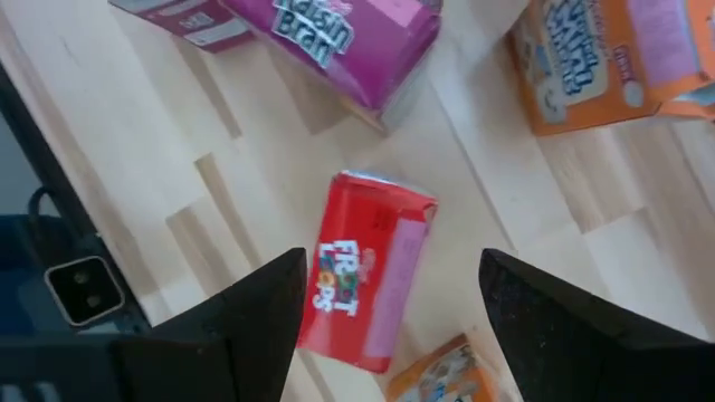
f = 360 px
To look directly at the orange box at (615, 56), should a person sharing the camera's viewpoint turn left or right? Right.
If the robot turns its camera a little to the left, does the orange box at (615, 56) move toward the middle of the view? No.
